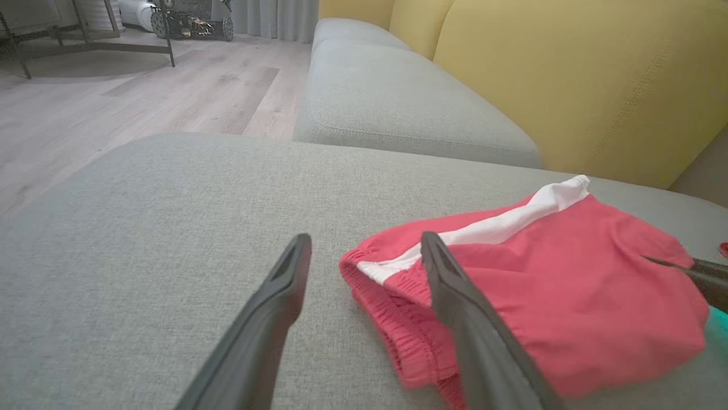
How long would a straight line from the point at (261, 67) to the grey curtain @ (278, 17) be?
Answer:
About 1.470 m apart.
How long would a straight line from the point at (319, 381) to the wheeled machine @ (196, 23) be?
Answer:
About 3.294 m apart.
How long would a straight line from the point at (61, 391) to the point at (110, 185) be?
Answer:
About 0.199 m apart.
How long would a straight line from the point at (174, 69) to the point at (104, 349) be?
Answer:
About 2.157 m apart.
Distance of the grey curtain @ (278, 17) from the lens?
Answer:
Around 3.025 m.
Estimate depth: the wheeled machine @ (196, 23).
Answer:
It's roughly 2.441 m from the lens.
